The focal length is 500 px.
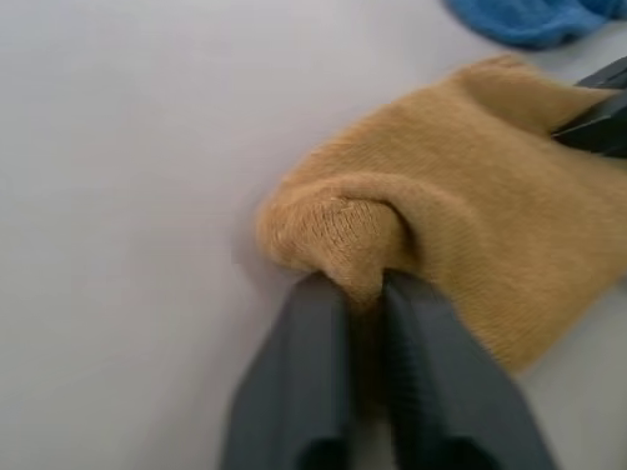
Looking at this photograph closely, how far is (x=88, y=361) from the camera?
0.090m

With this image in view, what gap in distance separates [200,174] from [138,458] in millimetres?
70

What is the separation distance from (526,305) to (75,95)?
130 millimetres

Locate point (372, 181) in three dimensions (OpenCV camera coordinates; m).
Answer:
(0.012, -0.011, 0.102)

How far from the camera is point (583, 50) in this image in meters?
0.257

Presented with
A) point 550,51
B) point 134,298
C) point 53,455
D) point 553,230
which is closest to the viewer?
point 53,455

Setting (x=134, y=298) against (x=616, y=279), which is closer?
(x=134, y=298)

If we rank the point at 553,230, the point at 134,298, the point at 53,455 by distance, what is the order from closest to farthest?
the point at 53,455 → the point at 134,298 → the point at 553,230

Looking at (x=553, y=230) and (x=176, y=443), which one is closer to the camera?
(x=176, y=443)

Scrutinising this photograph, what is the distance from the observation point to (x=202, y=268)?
0.353ft

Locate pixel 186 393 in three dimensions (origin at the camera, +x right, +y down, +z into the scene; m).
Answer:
(-0.023, 0.029, 0.090)

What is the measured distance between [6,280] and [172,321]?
34 mm

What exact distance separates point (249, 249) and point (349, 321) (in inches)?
1.52

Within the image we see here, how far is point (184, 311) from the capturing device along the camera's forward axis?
10.0 cm

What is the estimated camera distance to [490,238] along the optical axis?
120 millimetres

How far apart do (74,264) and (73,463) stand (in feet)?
0.134

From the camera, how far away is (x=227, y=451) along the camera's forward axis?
0.060 meters

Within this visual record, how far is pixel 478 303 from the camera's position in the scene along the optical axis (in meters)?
0.107

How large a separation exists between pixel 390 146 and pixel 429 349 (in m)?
0.072

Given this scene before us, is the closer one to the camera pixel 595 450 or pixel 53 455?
pixel 53 455

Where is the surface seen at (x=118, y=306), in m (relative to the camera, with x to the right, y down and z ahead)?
(-0.039, 0.014, 0.099)

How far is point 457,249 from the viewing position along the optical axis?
10.8 cm

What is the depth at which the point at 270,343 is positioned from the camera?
74 mm
